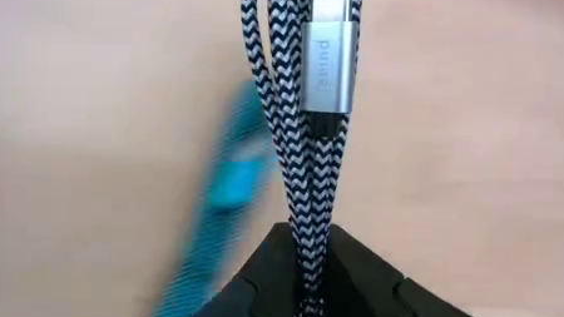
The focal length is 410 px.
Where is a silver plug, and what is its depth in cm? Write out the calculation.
Location: (327, 60)
Edges: (302, 58), (355, 60)
Apparent size = sqrt((355 - 302)**2 + (60 - 58)**2) = 53 px
True size ~ 1.0 cm
Depth = focal length * true size / apparent size = 410 * 1.0 / 53 = 7.7 cm
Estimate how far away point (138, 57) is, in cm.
15.2
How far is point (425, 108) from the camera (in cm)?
18.1
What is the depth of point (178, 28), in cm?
15.4
